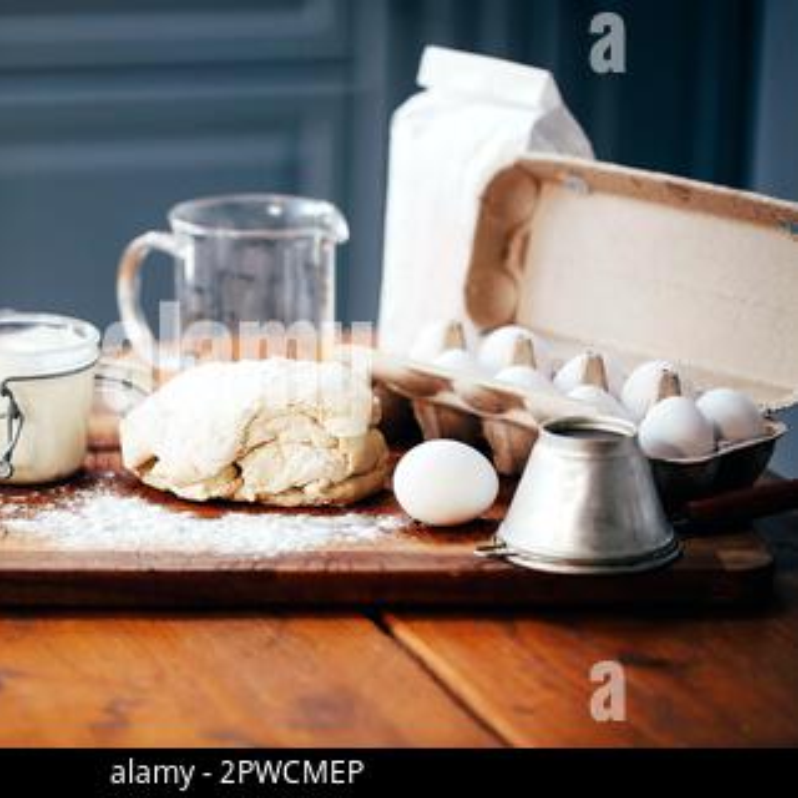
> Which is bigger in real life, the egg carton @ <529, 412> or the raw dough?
The egg carton
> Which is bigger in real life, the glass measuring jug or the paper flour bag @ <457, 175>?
The paper flour bag
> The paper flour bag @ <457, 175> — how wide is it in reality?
Around 0.13 meters
